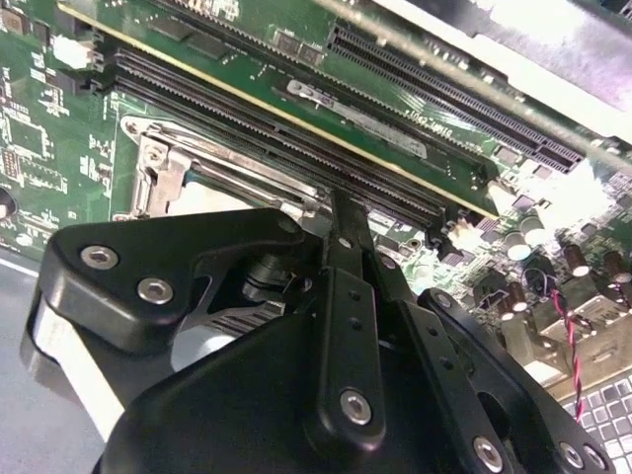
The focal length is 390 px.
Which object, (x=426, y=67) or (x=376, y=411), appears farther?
(x=426, y=67)

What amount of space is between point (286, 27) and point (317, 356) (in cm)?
10.2

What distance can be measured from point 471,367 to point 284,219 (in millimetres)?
66

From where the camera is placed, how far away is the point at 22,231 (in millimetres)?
212

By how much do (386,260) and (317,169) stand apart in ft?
0.152

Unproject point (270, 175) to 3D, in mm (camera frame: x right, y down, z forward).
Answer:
(-18, -24, 159)

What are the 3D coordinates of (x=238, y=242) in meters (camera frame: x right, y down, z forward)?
(-0.019, 0.002, 0.098)

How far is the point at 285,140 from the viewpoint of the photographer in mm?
147

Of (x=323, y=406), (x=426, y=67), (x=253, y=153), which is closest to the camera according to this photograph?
(x=323, y=406)

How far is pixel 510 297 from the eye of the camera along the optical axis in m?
0.173

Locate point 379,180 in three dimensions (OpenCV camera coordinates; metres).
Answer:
(0.025, -0.021, 0.150)

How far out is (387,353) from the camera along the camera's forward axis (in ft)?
0.306

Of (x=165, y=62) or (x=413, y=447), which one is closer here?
(x=413, y=447)

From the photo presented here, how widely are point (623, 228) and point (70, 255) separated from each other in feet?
0.601

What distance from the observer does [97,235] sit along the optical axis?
3.03 inches

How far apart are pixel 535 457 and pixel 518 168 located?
0.096m

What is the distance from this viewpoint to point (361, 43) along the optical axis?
114mm

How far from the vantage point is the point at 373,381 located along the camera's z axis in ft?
0.235

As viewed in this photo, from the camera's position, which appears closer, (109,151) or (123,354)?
(123,354)

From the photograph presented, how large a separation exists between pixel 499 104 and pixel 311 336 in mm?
92

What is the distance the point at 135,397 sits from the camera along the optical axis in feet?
0.213

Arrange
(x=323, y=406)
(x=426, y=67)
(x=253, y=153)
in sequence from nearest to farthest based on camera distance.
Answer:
(x=323, y=406), (x=426, y=67), (x=253, y=153)

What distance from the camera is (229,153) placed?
155mm
